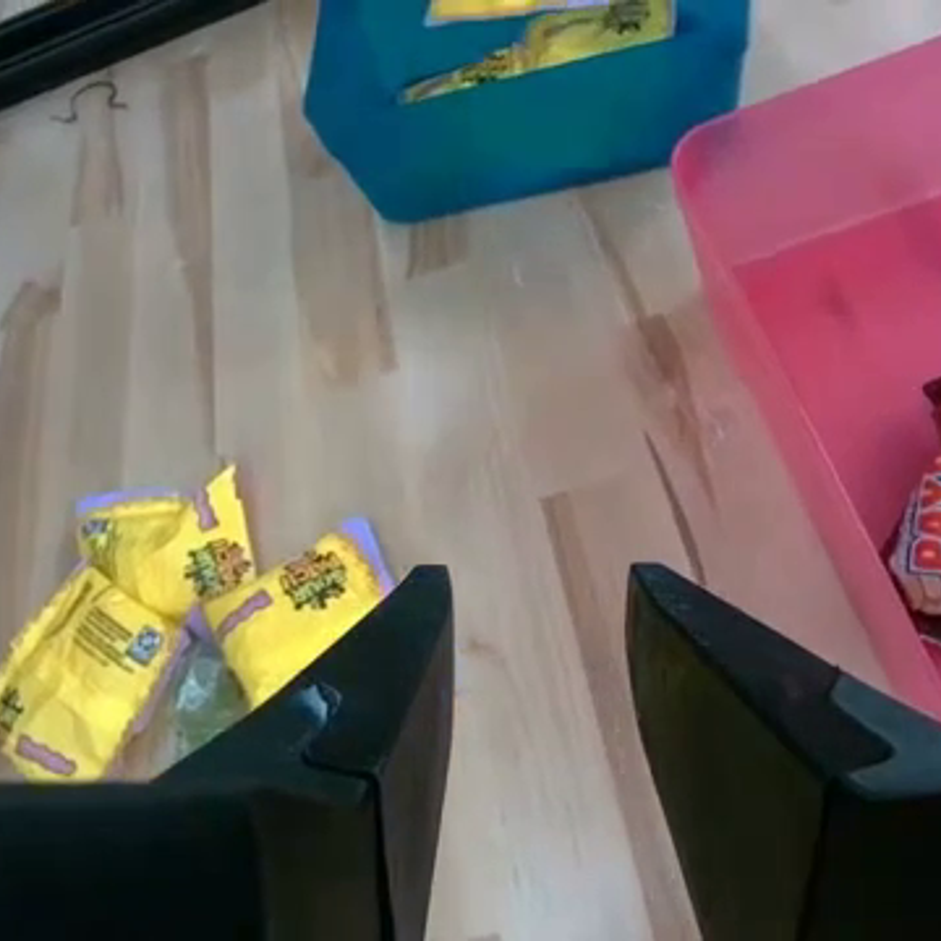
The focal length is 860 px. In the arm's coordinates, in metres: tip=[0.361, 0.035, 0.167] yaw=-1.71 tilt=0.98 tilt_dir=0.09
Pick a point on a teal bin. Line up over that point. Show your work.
Teal bin: at (555, 129)
Where the gripper would land: (702, 838)
Gap right in the image ≈ -0.019 m
Gap up in the image ≈ 0.269 m
Image right, in the arm's axes = (cos(yaw), sin(yaw)) = (cos(-1.71), sin(-1.71)) = (-0.139, -0.990)
Image up, in the arm's axes = (-sin(yaw), cos(yaw)) = (0.990, -0.139)
Move = gap right * image right + gap up * image up = -0.019 * (-0.139, -0.990) + 0.269 * (0.990, -0.139) = (0.269, -0.019) m
Goal = tip + move = (0.361, 0.035) + (0.269, -0.019) = (0.630, 0.016) m
Distance to move = sqrt(0.269^2 + (-0.019)^2) = 0.270 m
Already lined up (within 0.02 m)? 0.270 >= 0.02, so no
